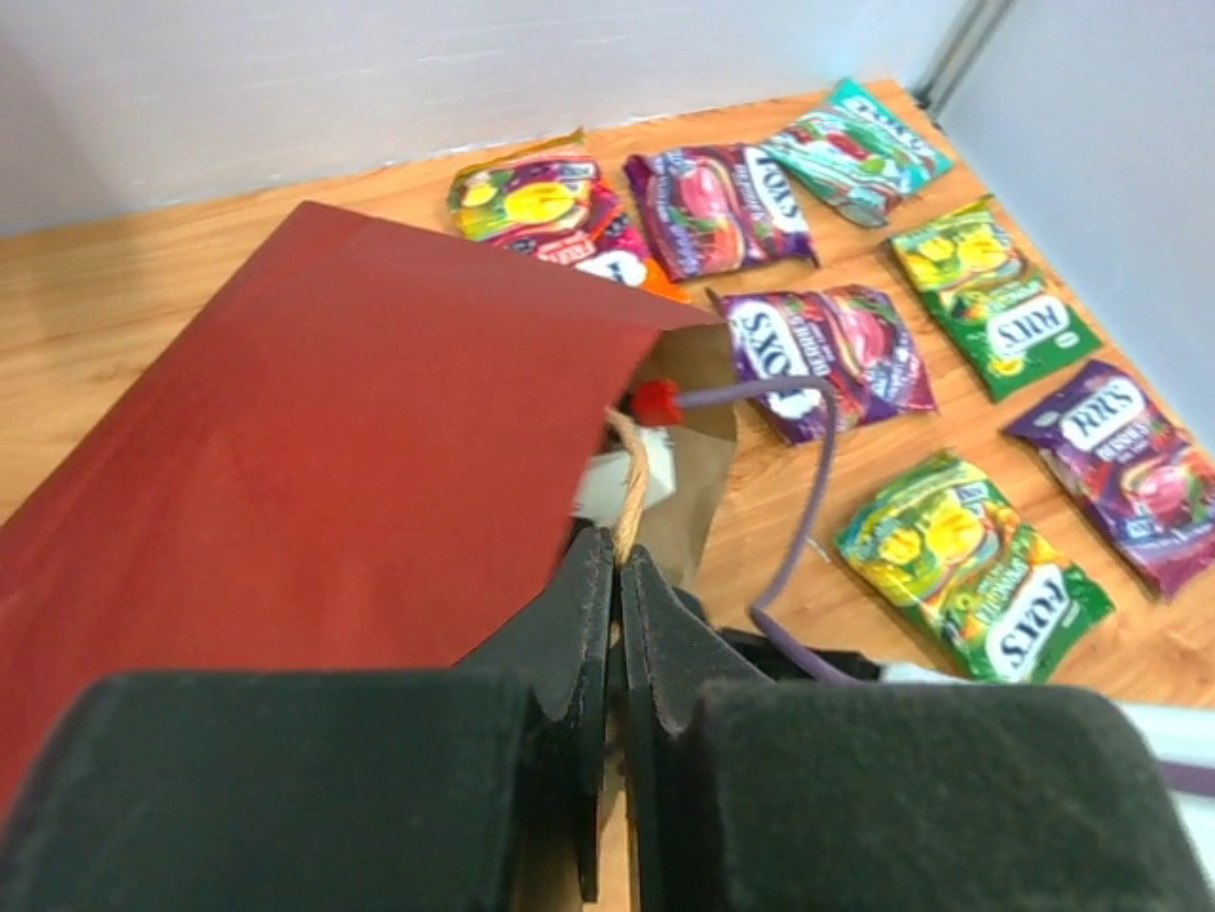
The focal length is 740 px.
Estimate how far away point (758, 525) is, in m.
0.505
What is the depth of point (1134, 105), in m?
0.641
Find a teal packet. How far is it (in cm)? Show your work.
Position in the image: (849, 151)
Endpoints: (809, 112), (904, 196)
Span in pixels = sqrt((904 - 809)**2 + (196 - 112)**2) = 127 px
Real span ~ 11.9 cm
Distance = focal length * real span / span in pixels = 740 * 11.9 / 127 = 69.3 cm
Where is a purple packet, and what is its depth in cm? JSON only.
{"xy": [1132, 470], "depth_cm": 56.4}
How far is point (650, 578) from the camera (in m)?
0.119
